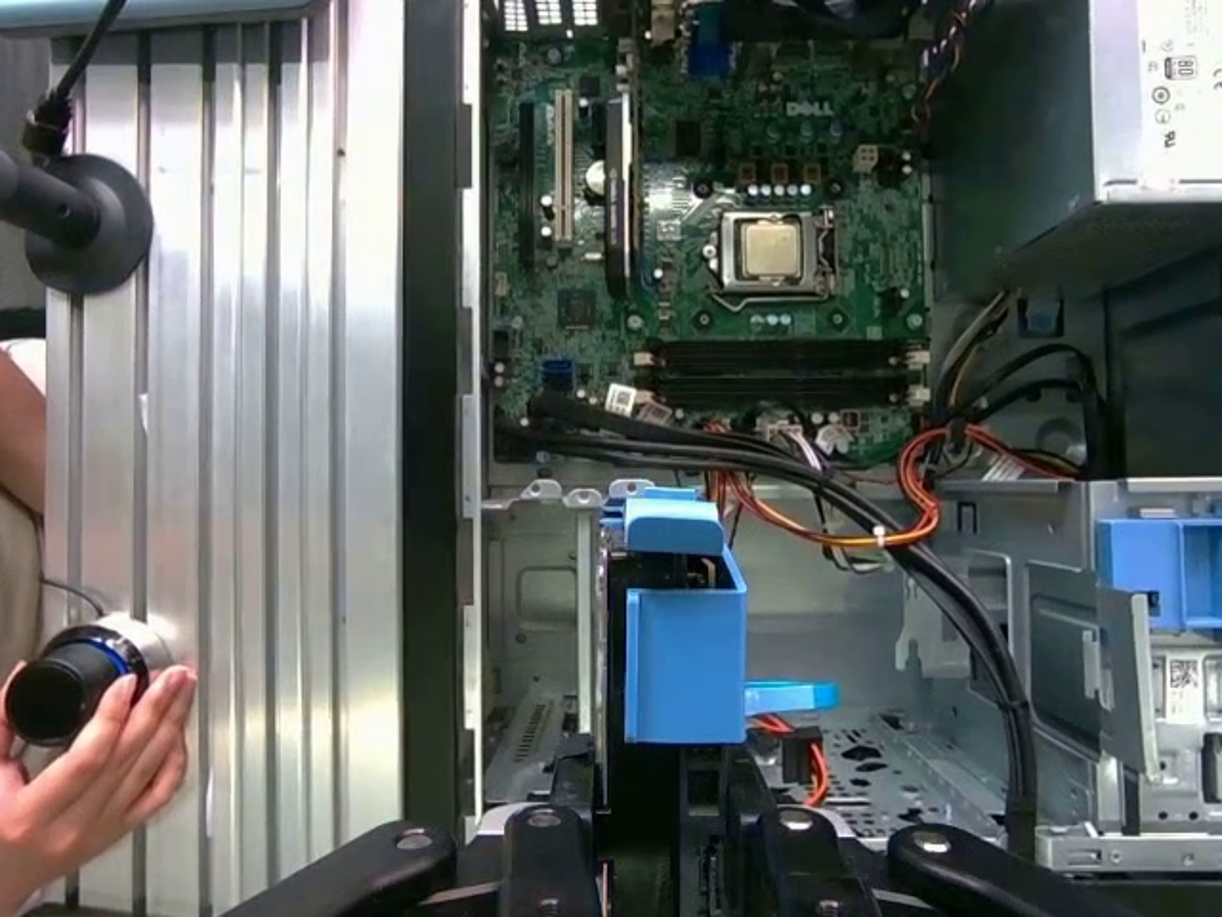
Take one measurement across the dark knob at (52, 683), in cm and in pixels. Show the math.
Real size ~ 4.0 cm
Opposite edges: (29, 665), (91, 714)
Apparent size = sqrt((91 - 29)**2 + (714 - 665)**2) = 79 px
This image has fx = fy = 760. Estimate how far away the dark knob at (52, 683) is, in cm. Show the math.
Distance = focal length * real size / apparent size = 760 * 4.0 / 79 = 38.5 cm
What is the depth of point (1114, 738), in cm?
25.9
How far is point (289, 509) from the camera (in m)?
0.441
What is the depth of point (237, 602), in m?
0.440
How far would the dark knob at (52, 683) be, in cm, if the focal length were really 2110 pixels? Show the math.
Distance = focal length * real size / apparent size = 2110 * 4.0 / 79 = 106.8 cm
